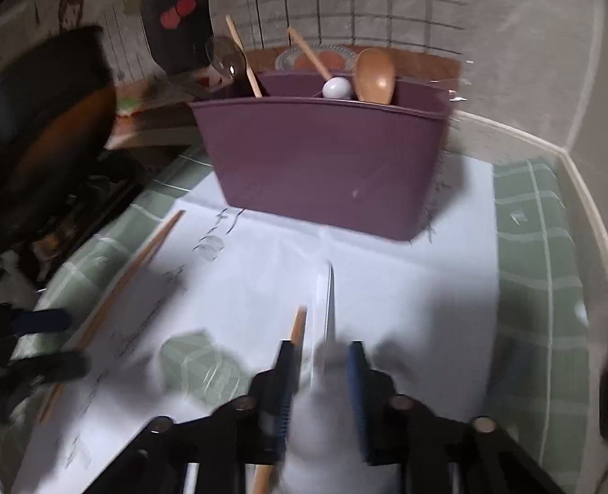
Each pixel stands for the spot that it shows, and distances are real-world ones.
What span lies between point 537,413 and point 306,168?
22.1cm

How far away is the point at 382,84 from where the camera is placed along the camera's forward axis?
0.177m

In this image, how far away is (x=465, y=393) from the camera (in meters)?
0.125

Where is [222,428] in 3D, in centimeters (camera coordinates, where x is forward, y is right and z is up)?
(6.3, -2.3, -4.8)

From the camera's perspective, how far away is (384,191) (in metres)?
0.173

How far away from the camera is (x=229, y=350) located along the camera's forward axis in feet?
0.533

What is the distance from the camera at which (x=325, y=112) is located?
15.0 centimetres

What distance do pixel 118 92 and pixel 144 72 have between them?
127 millimetres

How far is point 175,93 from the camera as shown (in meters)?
0.408

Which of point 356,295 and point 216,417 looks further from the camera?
point 356,295

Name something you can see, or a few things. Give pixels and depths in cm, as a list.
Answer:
- purple utensil holder (323, 163): 17.8 cm
- wooden spoon (373, 81): 17.7 cm

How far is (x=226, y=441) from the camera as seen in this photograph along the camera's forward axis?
2.24 inches

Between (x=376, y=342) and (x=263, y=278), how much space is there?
89 mm

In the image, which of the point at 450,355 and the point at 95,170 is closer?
the point at 450,355

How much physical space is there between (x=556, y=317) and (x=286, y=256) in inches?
8.26

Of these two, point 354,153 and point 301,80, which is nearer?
point 354,153

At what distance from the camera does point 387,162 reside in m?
0.157

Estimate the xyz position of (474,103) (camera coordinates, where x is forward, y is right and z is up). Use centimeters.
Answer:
(24.1, 18.3, 16.6)
